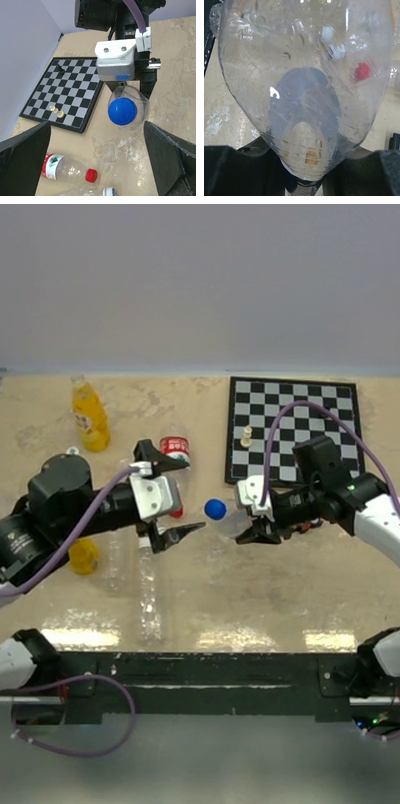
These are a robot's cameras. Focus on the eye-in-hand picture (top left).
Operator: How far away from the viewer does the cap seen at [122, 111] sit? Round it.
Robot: 17 centimetres
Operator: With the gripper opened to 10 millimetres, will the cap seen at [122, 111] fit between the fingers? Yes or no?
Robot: No
